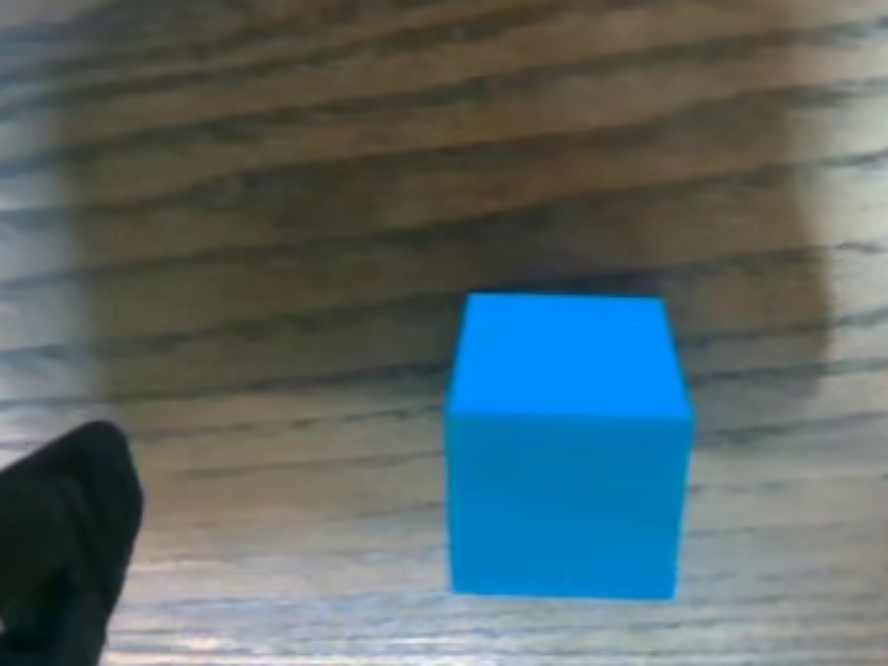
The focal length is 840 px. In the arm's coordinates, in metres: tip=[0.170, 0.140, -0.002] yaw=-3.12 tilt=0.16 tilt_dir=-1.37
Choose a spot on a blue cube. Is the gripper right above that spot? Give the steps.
Blue cube: at (568, 441)
Where the gripper would land: (515, 475)
Gap right in the image ≈ 0.005 m
Gap up in the image ≈ 0.014 m
Image right, in the arm's axes = (cos(yaw), sin(yaw)) = (cos(-3.12), sin(-3.12)) = (-1.000, -0.022)
Image up, in the arm's axes = (-sin(yaw), cos(yaw)) = (0.022, -1.000)
Move = gap right × image right + gap up × image up = 0.005 × (-1.000, -0.022) + 0.014 × (0.022, -1.000) = (-0.005, -0.014) m
New position = tip + move = (0.170, 0.140) + (-0.005, -0.014) = (0.165, 0.126) m
Length of the move = √((-0.005)² + (-0.014)²) = 0.015 m
Lined up (within 0.02 m)? 0.015 < 0.02, so yes
